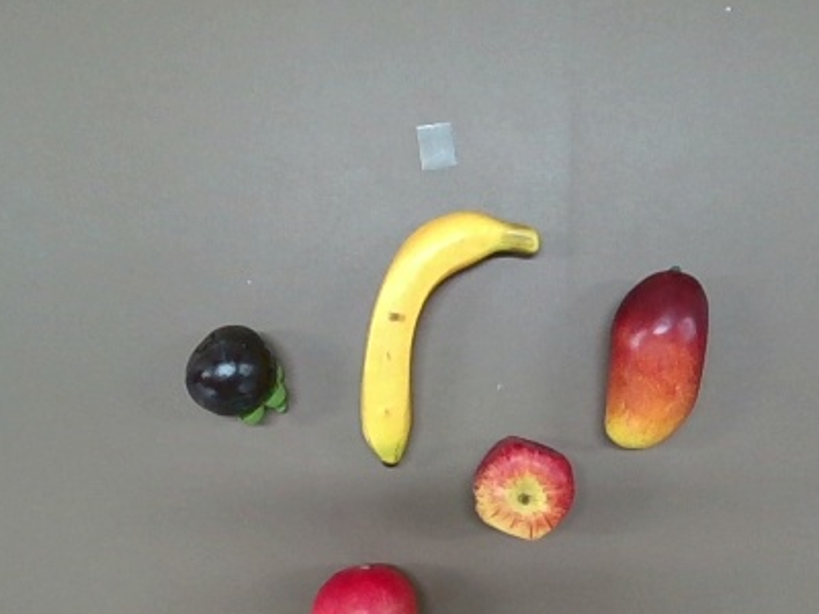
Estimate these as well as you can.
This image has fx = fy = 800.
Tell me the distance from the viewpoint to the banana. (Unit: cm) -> 52.5cm
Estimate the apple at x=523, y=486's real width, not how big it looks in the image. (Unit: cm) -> 6.5cm
